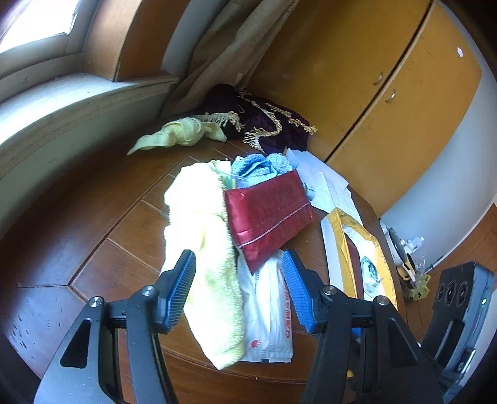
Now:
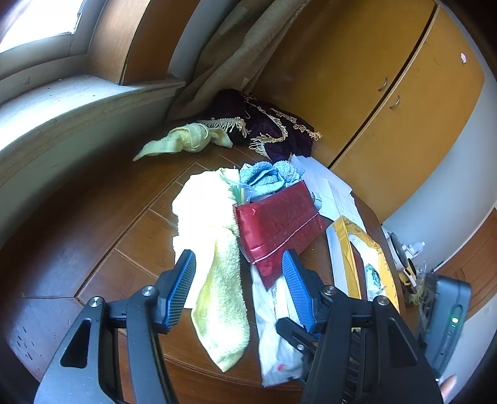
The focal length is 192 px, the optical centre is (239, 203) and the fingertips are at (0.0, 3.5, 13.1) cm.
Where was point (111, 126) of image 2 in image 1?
[105, 121]
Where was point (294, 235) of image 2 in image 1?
[282, 222]
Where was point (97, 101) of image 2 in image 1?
[91, 97]
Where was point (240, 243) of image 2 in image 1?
[229, 229]
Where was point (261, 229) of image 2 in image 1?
[248, 213]
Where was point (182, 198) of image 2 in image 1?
[173, 189]
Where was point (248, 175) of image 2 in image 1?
[239, 167]
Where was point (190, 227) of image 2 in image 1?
[181, 216]
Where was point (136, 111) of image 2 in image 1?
[130, 107]
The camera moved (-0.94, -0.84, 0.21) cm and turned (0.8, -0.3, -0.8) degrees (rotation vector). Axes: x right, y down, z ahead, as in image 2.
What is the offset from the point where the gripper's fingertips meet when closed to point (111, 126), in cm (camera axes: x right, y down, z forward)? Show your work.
In image 1: (105, 121)
Lens distortion: too large to triangulate
Depth ≈ 19.9 cm
Right of the camera ≈ -17.1 cm
Down from the camera ≈ -10.4 cm
From the fingertips = (right, down, depth) - fingertips = (-17.1, -10.4, 19.9) - (0.0, 3.5, 13.1) = (-17.1, -13.9, 6.8) cm
Would the fingertips close on that exact spot? no
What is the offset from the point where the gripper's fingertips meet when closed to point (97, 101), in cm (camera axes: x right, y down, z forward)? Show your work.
In image 1: (91, 97)
Lens distortion: too large to triangulate
Depth ≈ 13.5 cm
Right of the camera ≈ -14.6 cm
Down from the camera ≈ -10.5 cm
From the fingertips = (right, down, depth) - fingertips = (-14.6, -10.5, 13.5) - (0.0, 3.5, 13.1) = (-14.6, -14.0, 0.4) cm
Would the fingertips close on that exact spot? no
